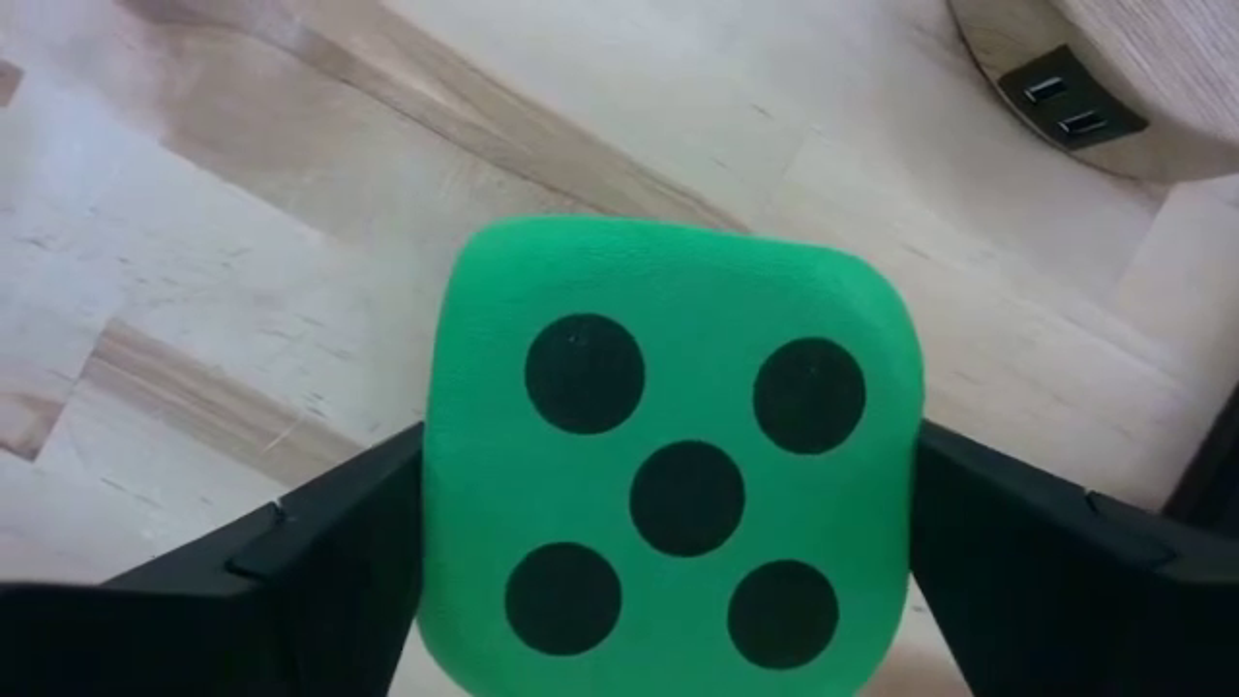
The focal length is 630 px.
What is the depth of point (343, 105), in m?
0.16
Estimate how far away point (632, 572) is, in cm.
9.3
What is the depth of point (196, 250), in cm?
16.0
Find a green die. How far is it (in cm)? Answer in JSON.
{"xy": [676, 486], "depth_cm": 9.2}
